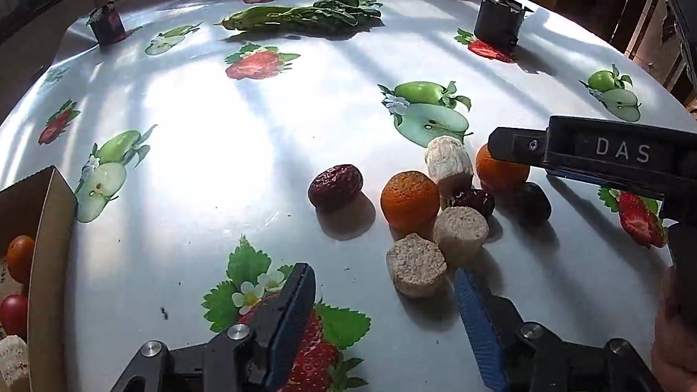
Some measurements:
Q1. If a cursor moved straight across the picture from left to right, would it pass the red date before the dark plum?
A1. yes

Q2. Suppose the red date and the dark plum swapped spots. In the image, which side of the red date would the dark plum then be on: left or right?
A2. left

